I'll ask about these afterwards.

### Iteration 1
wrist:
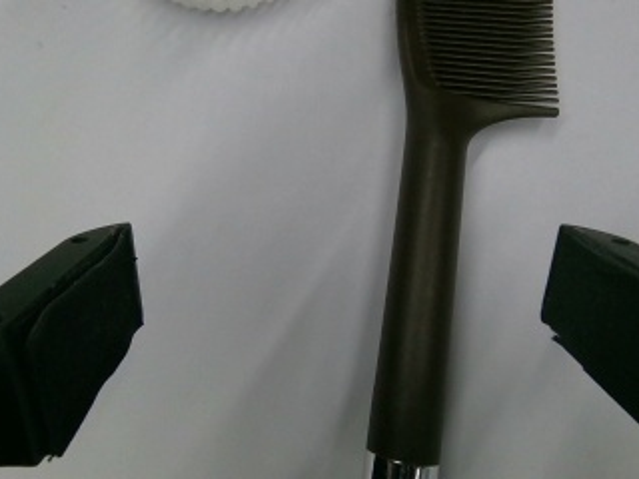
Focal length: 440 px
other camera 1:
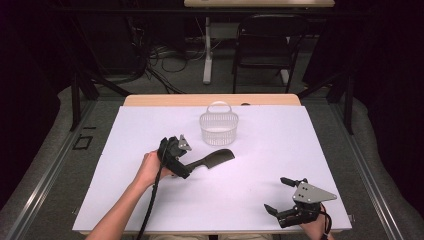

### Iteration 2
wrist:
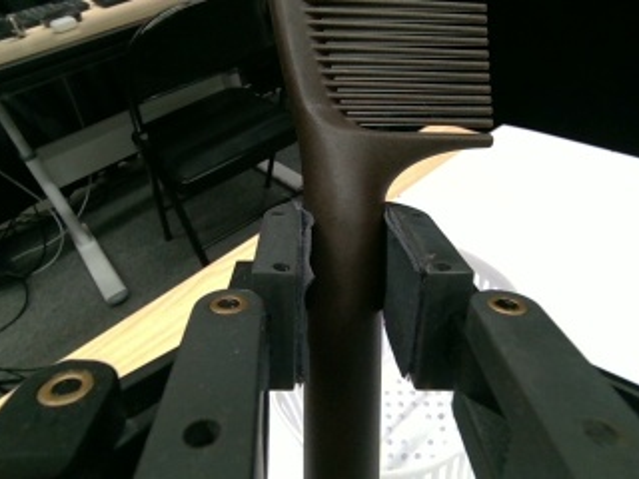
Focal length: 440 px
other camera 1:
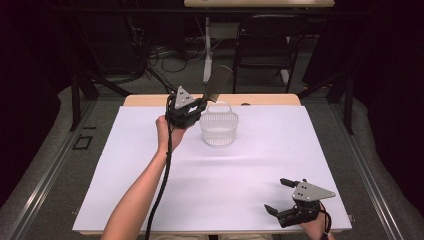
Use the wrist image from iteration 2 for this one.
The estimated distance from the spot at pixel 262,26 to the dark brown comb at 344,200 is 101cm.
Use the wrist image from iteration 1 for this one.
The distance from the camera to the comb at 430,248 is 12cm.
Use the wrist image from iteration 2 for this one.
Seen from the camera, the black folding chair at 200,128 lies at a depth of 120cm.
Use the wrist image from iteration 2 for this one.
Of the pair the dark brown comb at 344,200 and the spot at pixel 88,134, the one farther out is the spot at pixel 88,134.
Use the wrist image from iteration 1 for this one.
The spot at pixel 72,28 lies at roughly 18cm from the camera.
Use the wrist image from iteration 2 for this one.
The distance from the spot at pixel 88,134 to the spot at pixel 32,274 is 56cm.
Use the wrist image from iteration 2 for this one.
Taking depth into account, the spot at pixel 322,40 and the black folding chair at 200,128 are 118cm apart.
